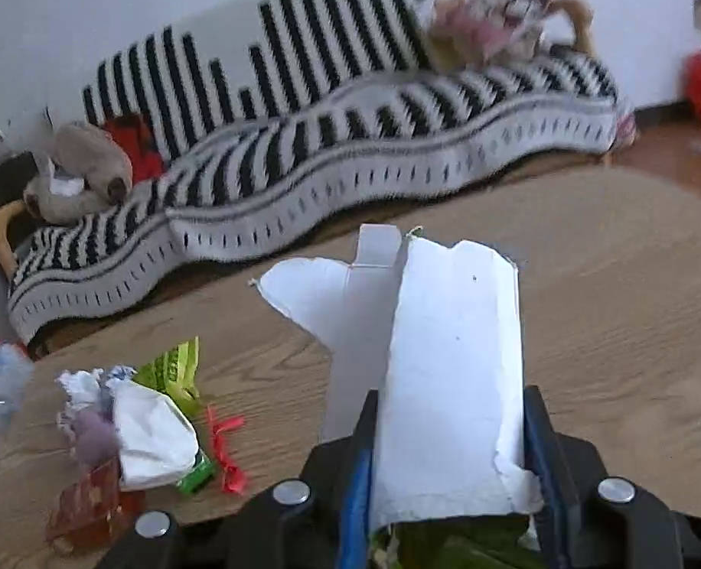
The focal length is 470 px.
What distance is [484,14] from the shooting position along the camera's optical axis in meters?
1.045

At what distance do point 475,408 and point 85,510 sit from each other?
33.1 centimetres

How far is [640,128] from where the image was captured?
5.690 ft

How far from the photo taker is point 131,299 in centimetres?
103.5

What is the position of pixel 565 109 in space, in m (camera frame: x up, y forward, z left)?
(0.399, 0.922, -0.464)

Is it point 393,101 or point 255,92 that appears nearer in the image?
point 393,101

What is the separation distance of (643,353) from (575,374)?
50mm

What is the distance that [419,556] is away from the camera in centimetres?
9.1

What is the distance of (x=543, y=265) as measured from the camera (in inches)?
15.15

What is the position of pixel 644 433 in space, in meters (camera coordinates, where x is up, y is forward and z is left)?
(-0.086, 0.218, -0.162)

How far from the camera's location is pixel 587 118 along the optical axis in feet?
3.056

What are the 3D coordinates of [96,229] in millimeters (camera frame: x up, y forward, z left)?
(131, 1031, 632)

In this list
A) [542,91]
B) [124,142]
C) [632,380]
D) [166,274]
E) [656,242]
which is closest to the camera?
[632,380]

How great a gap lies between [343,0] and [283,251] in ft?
2.898

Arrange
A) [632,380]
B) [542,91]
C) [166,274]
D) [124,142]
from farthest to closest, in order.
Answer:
[124,142], [166,274], [542,91], [632,380]

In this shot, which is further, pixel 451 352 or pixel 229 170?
pixel 229 170

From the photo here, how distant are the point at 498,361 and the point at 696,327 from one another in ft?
0.857

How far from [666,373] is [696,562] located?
0.784 ft

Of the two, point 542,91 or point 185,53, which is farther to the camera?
point 185,53

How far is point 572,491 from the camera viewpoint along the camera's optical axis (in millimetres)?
70

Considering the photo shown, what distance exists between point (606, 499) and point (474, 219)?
455 millimetres

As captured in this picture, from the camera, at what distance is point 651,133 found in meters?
1.686

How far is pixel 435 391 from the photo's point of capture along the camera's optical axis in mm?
95
